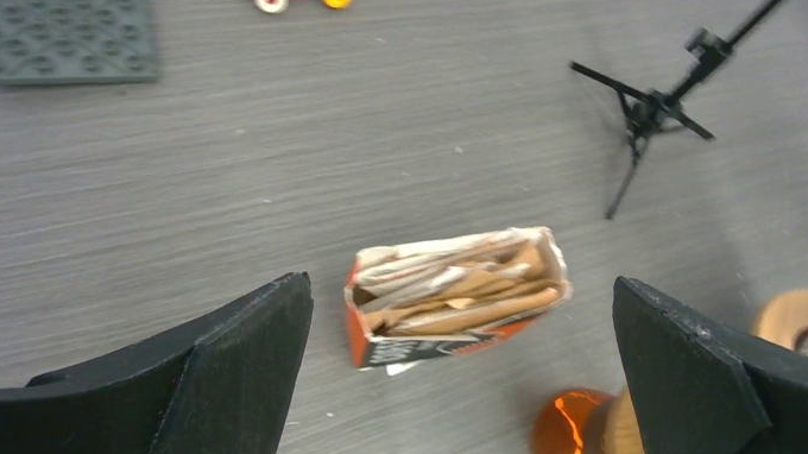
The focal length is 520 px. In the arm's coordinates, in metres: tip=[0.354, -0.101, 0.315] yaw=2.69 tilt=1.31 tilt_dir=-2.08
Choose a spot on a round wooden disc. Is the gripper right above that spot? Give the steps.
Round wooden disc: at (800, 311)
Spot straight below the gripper: (376, 396)
Offset right in the image ≈ 0.340 m
Offset up in the image ≈ 0.067 m
Image right, in the arm's axes = (cos(yaw), sin(yaw)) = (cos(2.69), sin(2.69)) = (-0.900, 0.436)
Image up, in the arm's axes = (-sin(yaw), cos(yaw)) = (-0.436, -0.900)
Move = offset right · image right + offset up · image up = 0.340 · (-0.900, 0.436) + 0.067 · (-0.436, -0.900) = (-0.335, 0.088) m
New position = tip + move = (0.354, -0.101) + (-0.335, 0.088) = (0.019, -0.013) m
Distance to move = √((-0.335)² + 0.088²) = 0.346 m
Lined up (within 0.02 m)? 0.346 ≥ 0.02, so no
